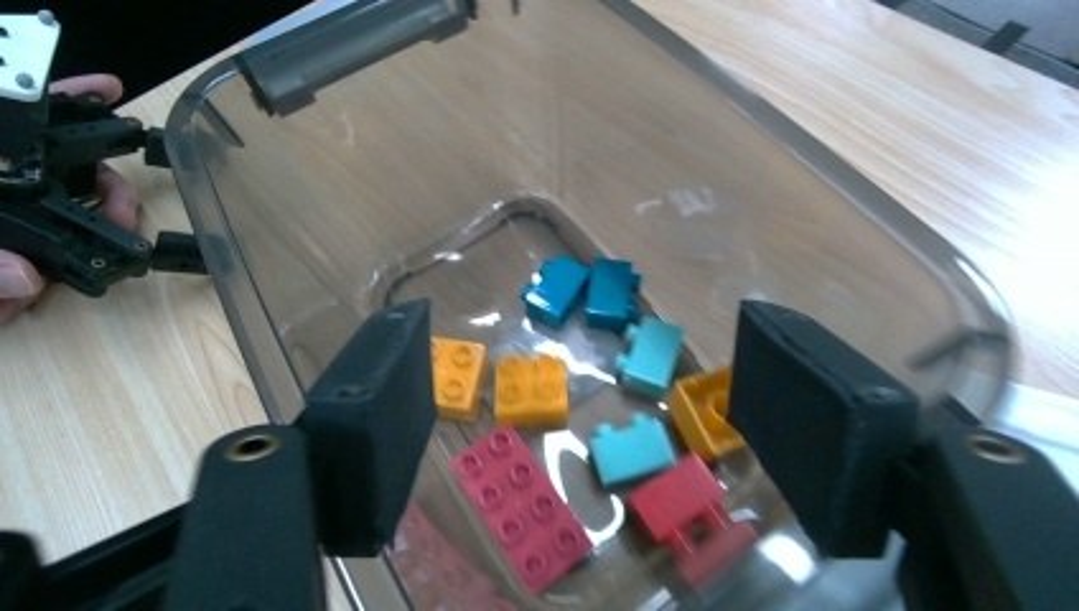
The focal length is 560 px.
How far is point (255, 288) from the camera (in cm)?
15.2
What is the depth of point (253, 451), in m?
0.070
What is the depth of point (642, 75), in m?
0.205
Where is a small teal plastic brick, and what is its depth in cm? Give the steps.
Location: (632, 451)
Opposite edges: (595, 458), (668, 437)
Size in the image = √((668 - 595)² + (458 - 437)²) = 76 px
Physical size ≈ 3.2 cm
Depth = focal length × physical size / size in the image = 560 × 3.2 / 76 = 23.6 cm
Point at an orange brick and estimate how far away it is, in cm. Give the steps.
Location: (459, 357)
Opposite edges: (459, 342), (459, 418)
Size in the image = 418 - 342 = 76 px
Physical size ≈ 3.4 cm
Depth = focal length × physical size / size in the image = 560 × 3.4 / 76 = 25.1 cm
